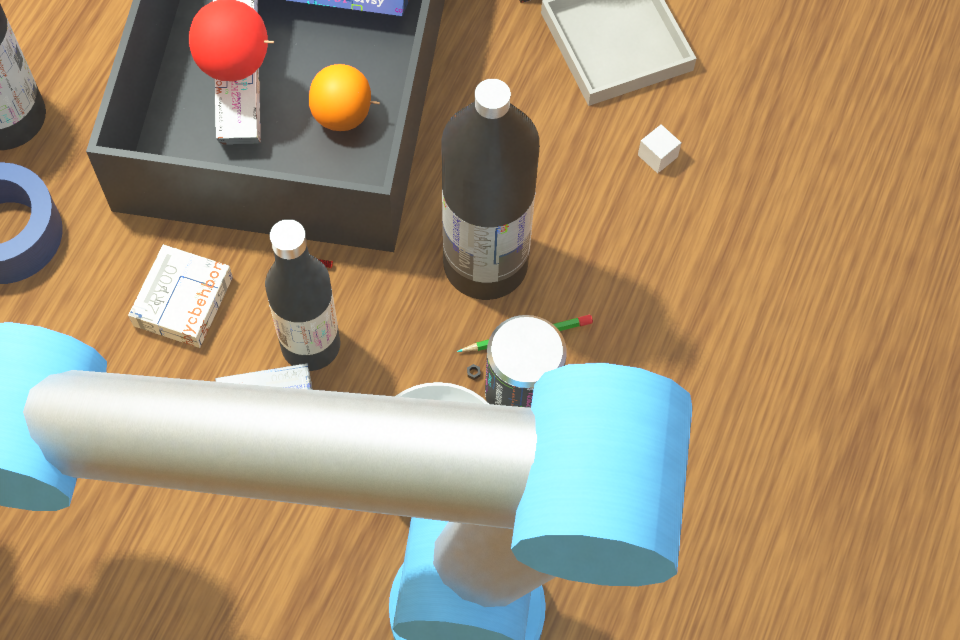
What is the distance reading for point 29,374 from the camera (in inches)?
45.80

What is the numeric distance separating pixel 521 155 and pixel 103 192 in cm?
47.4

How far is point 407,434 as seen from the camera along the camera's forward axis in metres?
1.03

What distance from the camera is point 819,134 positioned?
64.09 inches

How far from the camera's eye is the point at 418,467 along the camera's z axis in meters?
1.02

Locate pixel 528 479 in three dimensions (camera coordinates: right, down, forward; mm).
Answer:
(32, 104, 983)

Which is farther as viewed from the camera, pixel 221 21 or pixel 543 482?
pixel 221 21

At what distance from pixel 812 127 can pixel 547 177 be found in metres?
0.30

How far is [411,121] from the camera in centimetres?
154.2

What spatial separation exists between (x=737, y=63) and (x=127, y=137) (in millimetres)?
665

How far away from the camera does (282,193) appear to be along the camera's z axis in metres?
1.48

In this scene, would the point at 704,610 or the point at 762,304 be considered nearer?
the point at 704,610

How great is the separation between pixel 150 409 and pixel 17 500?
17.6cm

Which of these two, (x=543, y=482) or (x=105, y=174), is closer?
(x=543, y=482)

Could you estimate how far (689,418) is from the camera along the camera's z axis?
3.322ft

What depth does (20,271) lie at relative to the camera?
5.001 ft

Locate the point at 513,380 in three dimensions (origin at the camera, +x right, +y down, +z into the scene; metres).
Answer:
(0.031, 0.056, 1.383)
